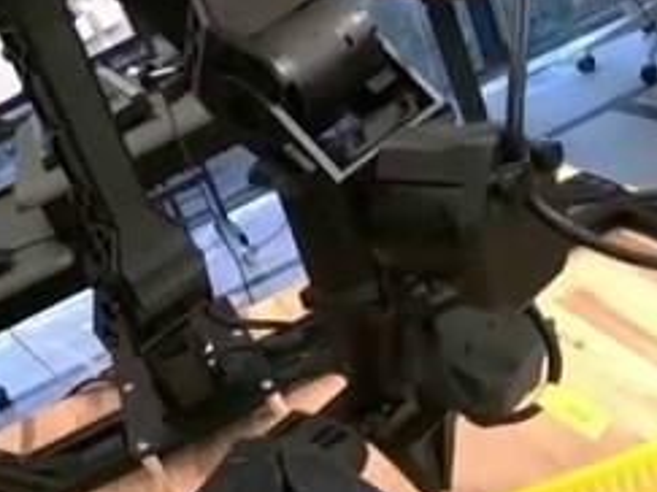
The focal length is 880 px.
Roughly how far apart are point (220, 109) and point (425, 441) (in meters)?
0.196

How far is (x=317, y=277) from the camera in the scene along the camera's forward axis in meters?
0.421

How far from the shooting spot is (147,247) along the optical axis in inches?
24.34

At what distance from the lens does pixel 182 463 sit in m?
0.651

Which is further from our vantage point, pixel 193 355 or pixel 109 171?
pixel 193 355

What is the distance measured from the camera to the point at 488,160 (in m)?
0.357

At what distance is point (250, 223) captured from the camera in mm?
3336

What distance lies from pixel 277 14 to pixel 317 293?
13.1 cm

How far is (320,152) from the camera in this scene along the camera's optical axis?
0.383 meters

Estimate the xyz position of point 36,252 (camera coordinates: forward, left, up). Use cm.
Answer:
(106.9, 37.0, -0.8)

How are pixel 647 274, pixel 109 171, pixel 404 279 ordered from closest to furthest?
pixel 404 279 < pixel 109 171 < pixel 647 274

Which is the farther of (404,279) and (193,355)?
(193,355)

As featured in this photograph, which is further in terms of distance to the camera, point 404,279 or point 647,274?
point 647,274

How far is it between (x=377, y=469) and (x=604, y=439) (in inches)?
5.38

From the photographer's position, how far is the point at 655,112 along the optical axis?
304.9 cm

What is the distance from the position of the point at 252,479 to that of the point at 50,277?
0.992m

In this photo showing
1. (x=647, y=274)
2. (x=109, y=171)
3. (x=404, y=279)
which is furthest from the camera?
(x=647, y=274)

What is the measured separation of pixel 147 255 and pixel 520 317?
296 mm

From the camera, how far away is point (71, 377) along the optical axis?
2.733m

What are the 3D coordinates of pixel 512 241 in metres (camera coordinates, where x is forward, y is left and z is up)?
(0.368, -0.072, 0.001)

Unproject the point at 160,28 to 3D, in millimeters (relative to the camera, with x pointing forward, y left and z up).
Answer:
(424, 82, 105)

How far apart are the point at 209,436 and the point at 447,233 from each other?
371 mm

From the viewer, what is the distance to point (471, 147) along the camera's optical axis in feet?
1.187
